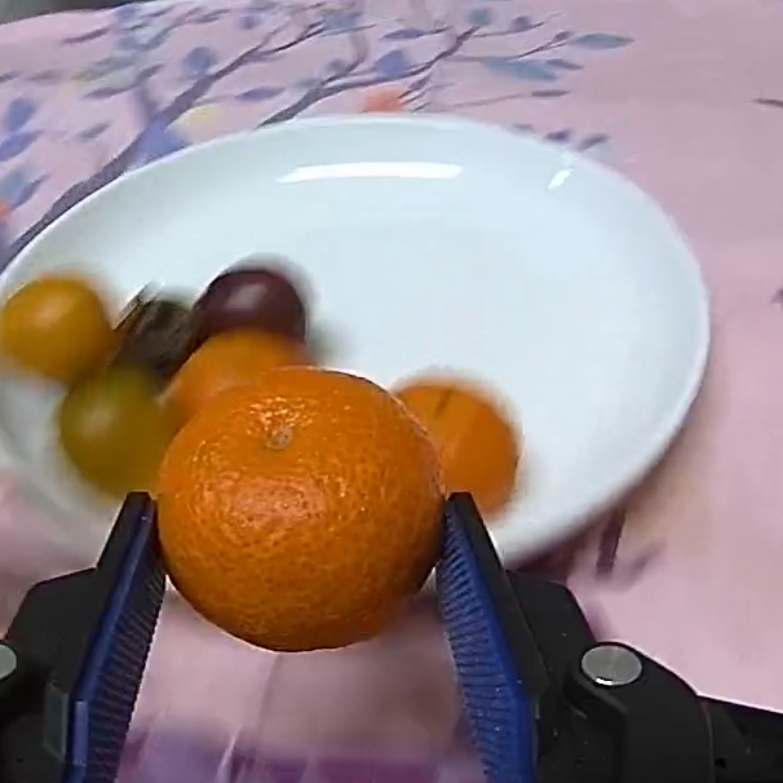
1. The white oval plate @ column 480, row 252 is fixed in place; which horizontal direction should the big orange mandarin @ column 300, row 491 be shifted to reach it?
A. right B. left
A. right
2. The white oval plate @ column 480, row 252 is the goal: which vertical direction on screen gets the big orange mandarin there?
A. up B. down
A. up
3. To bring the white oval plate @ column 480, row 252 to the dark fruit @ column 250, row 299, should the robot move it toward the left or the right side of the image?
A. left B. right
A. left
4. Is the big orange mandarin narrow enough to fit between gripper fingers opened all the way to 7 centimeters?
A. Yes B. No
A. Yes
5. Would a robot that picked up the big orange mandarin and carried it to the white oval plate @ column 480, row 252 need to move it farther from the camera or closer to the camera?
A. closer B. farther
B. farther
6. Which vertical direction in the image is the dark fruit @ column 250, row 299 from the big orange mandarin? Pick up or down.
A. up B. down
A. up
